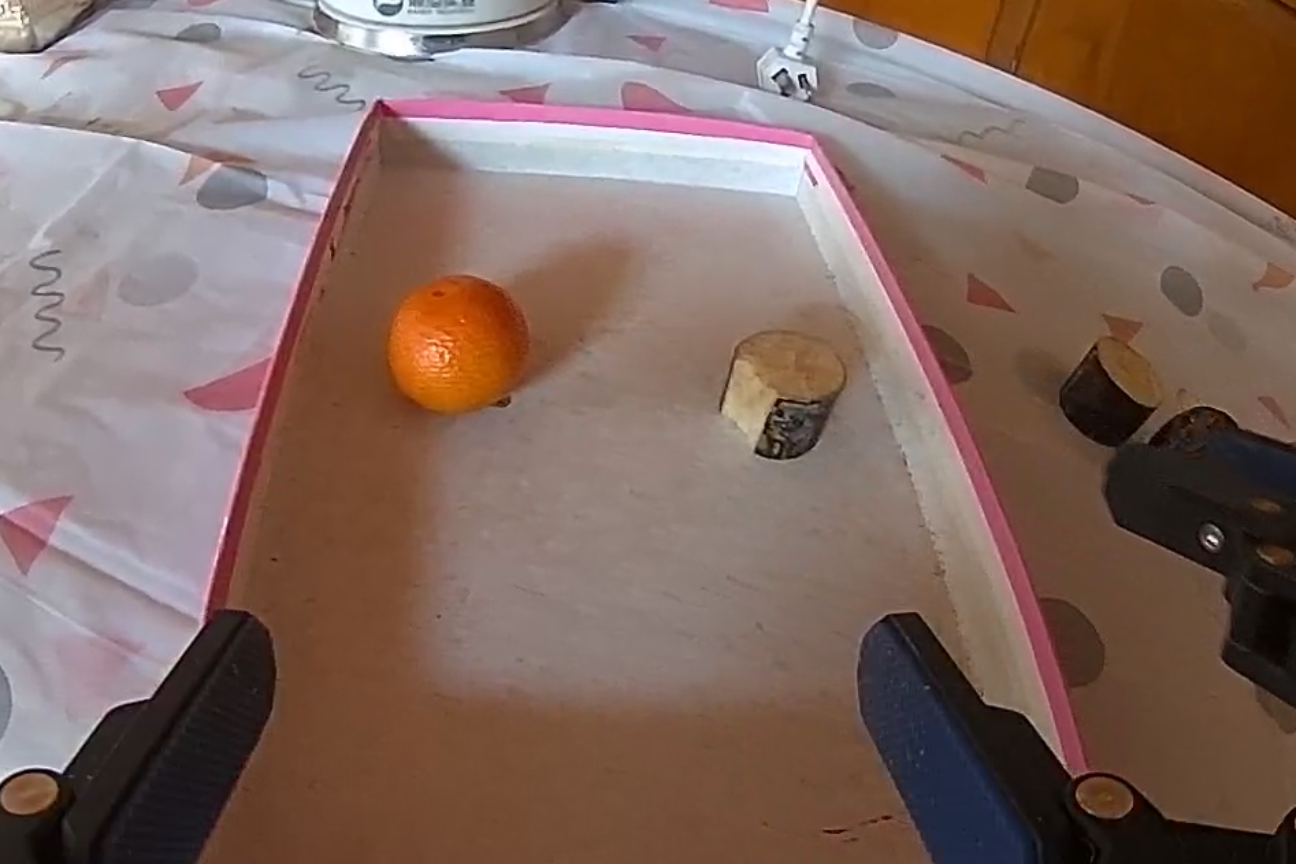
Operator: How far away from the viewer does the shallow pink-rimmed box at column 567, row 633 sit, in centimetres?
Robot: 19.4 centimetres
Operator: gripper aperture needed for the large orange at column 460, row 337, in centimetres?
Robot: 3.8 centimetres
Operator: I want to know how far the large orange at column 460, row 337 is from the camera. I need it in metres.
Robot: 0.220 metres
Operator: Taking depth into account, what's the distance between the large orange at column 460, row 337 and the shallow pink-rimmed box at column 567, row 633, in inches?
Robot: 3.2 inches
